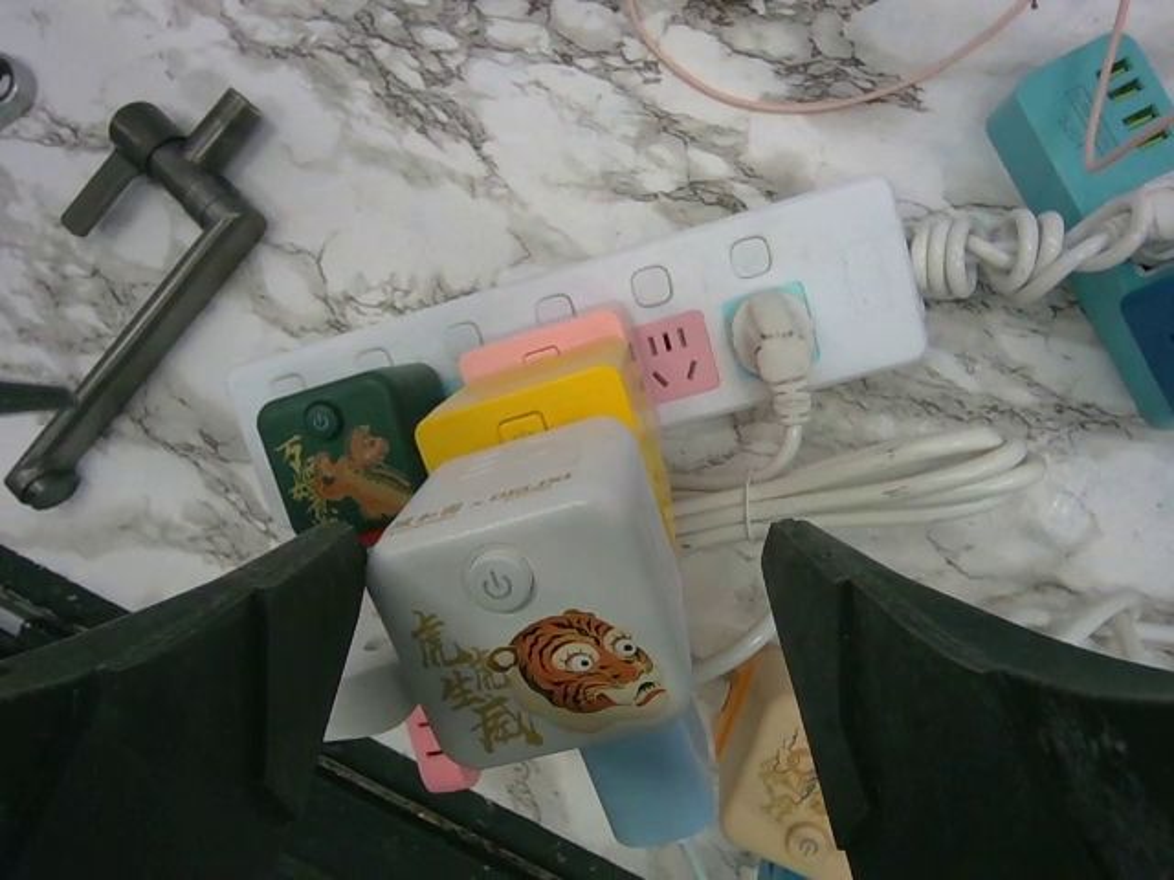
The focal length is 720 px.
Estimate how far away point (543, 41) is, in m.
0.352
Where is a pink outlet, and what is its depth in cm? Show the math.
Position in the image: (674, 349)
Edge pixels: (667, 320), (686, 395)
Size in pixels = sqrt((686 - 667)^2 + (395 - 320)^2) = 77 px
Real size: about 3.2 cm
Depth = focal length * real size / size in pixels = 720 * 3.2 / 77 = 29.9 cm
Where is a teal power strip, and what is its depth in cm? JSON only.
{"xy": [1037, 127], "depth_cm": 28.7}
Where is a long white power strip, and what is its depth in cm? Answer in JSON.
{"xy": [830, 248], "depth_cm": 29.1}
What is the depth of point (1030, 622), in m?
0.306
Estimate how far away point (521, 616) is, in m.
0.142
